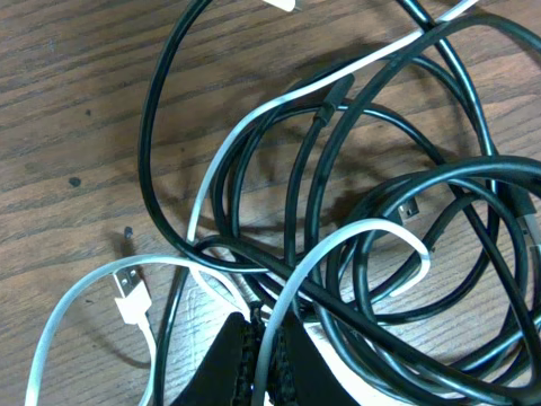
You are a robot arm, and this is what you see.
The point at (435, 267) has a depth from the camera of 7.2 in.
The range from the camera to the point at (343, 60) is 6.5 in.
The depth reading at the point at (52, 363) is 6.3 in.
